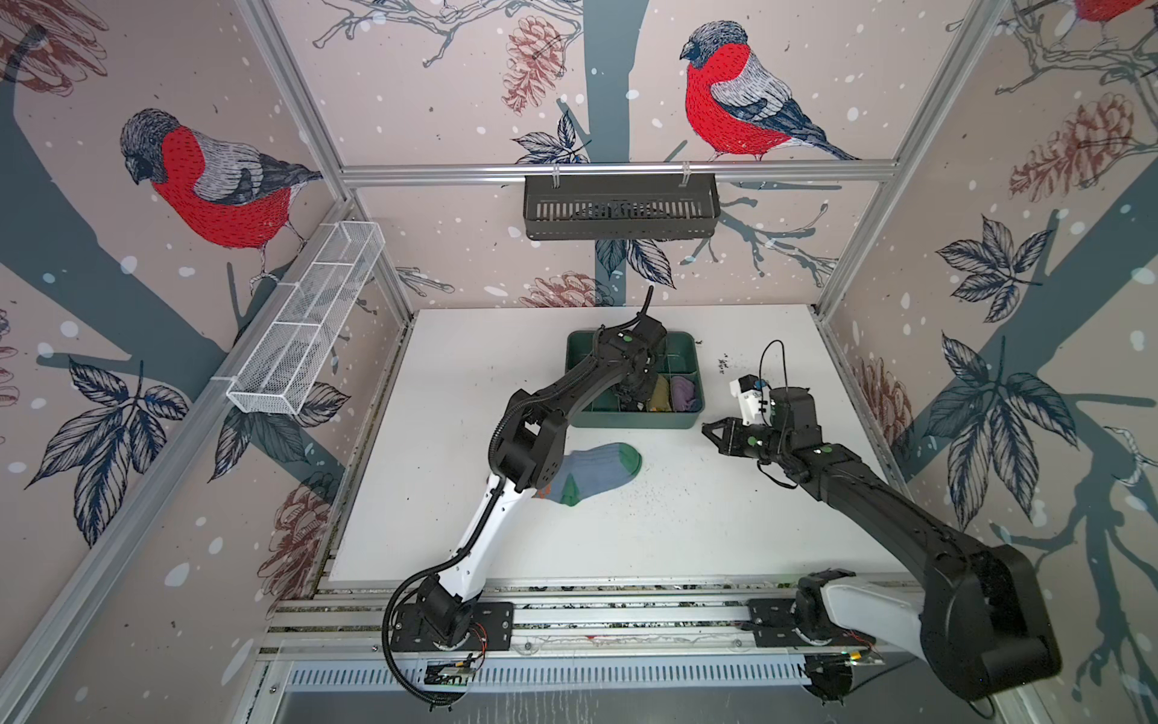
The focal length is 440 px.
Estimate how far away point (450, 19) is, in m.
0.77
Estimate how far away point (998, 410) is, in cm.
71.6
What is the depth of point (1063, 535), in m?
0.62
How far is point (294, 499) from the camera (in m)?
0.82
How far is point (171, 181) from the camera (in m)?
0.60
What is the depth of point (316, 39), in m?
0.78
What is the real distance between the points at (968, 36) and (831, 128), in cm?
22.9
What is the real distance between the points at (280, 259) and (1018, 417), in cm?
126.6
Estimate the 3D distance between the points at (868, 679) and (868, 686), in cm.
1.0
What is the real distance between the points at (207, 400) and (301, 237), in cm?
37.7
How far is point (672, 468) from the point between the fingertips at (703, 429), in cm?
13.1
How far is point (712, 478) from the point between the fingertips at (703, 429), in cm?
13.4
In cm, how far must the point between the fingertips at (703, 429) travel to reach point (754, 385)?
13.8
